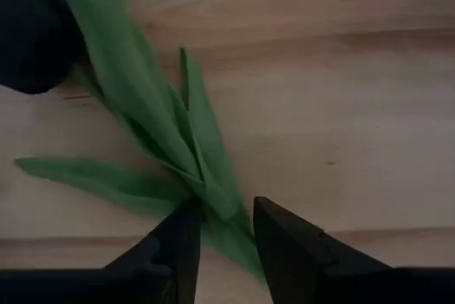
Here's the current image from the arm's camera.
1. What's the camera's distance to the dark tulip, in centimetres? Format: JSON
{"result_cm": 8.5}
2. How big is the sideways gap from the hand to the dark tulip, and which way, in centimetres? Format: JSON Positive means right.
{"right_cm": -6.8}
